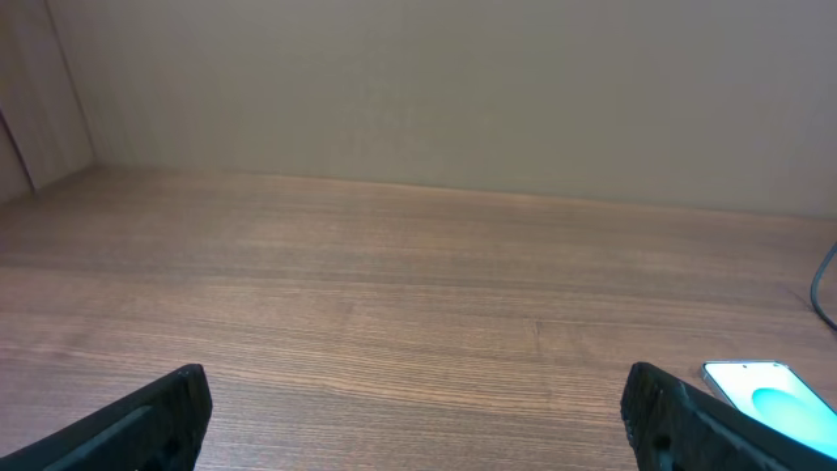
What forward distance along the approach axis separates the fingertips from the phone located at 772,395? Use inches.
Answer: 6.2 inches
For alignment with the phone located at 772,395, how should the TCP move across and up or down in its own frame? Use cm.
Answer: right by 26.1 centimeters and down by 16.9 centimeters
